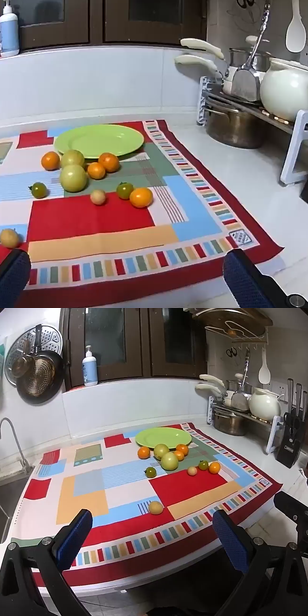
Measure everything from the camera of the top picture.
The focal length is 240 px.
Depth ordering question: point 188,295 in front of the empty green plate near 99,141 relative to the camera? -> Yes
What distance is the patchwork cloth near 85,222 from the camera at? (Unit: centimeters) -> 32.3
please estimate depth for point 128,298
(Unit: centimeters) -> 21.7
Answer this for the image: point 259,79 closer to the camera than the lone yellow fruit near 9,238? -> No
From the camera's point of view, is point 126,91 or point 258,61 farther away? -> point 126,91
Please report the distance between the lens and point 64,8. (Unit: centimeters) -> 58.3
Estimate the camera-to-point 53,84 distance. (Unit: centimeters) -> 61.3
